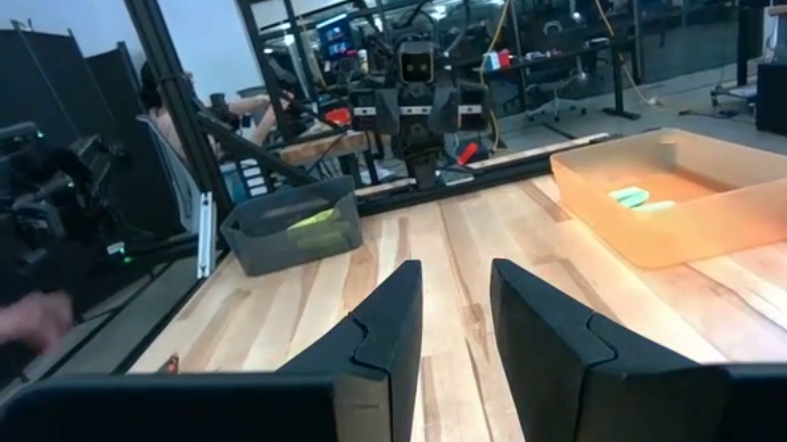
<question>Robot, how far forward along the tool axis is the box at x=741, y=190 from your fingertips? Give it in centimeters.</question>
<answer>Still 27.8 cm.</answer>
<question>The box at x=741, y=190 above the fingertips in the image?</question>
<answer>Yes.</answer>
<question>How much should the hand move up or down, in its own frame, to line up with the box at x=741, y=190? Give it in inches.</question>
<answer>It's 2.5 in down in the gripper's frame.</answer>
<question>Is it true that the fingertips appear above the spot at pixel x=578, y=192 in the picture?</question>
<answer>No.</answer>
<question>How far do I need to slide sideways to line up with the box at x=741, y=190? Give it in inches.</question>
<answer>Probably 10.9 in to the right.</answer>
